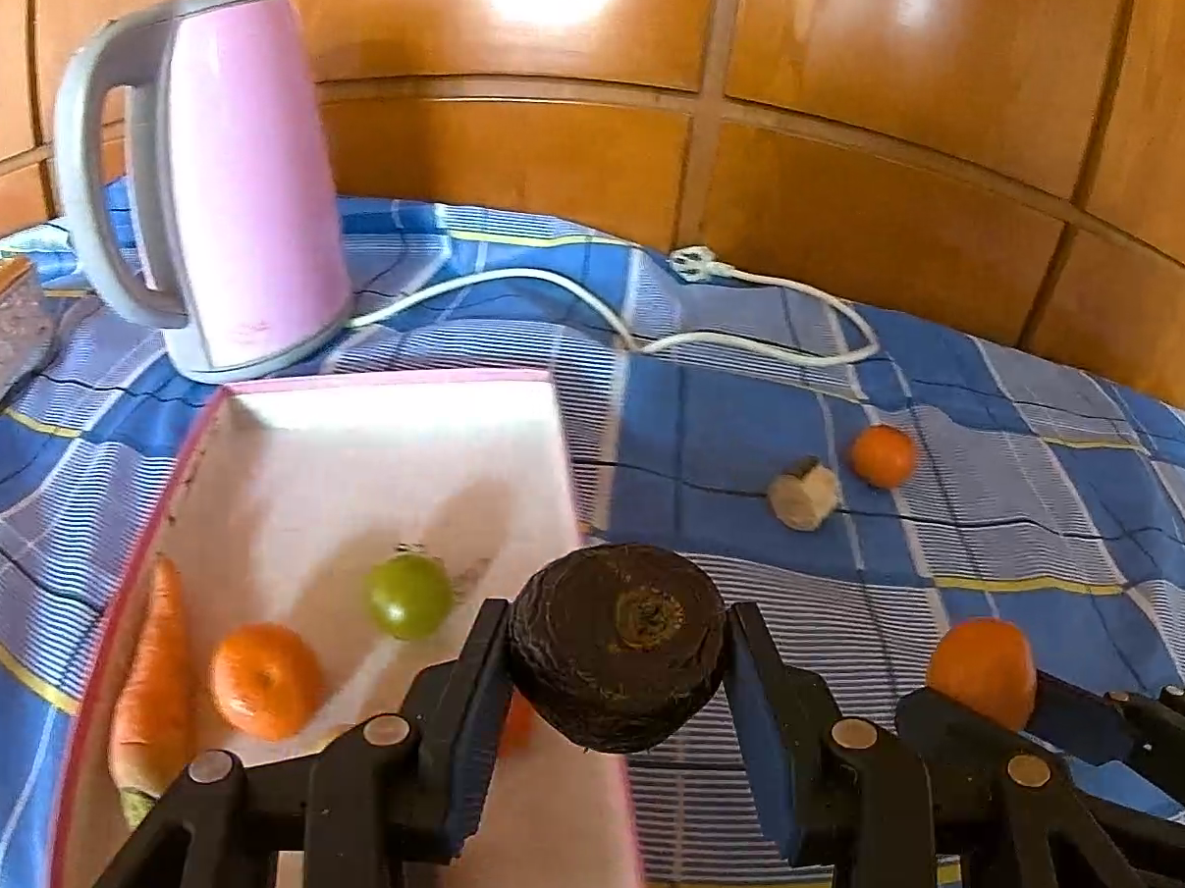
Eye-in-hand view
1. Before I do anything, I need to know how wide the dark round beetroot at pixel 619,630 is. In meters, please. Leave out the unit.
0.040
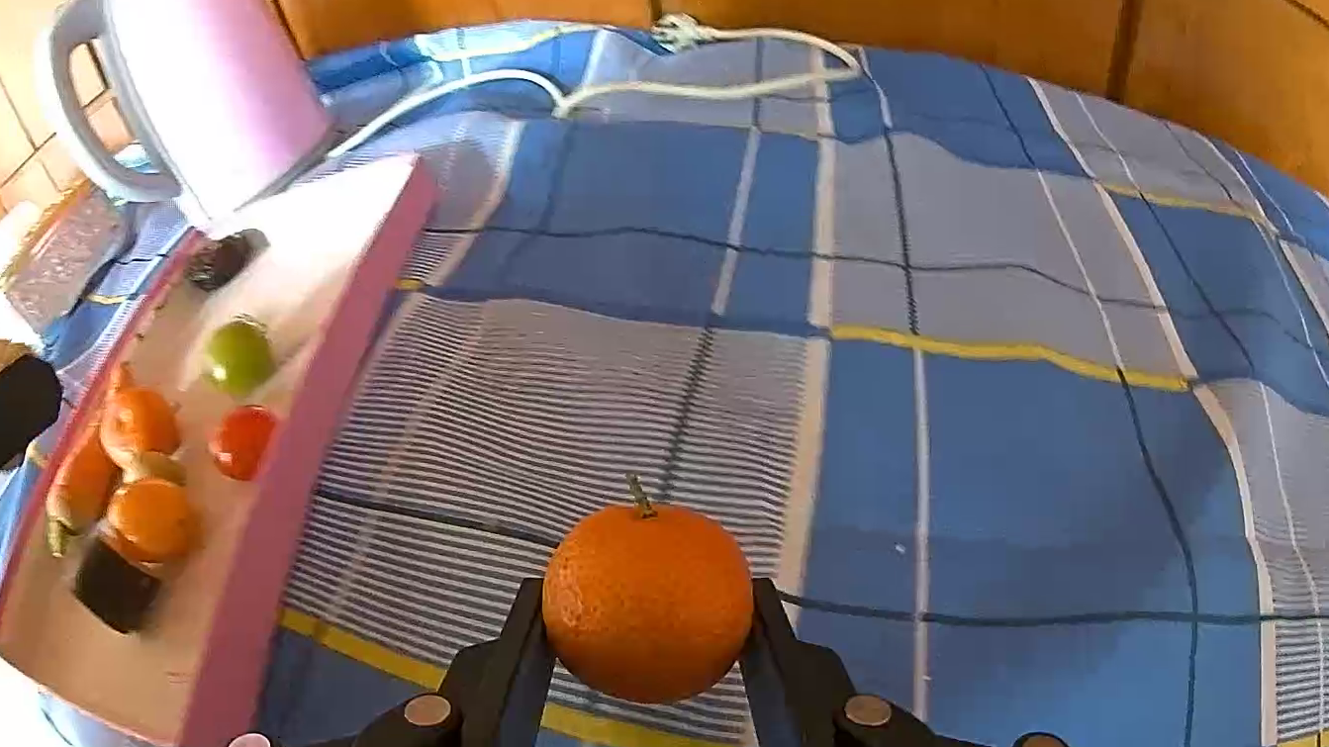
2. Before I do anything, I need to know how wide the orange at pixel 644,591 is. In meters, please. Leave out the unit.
0.037
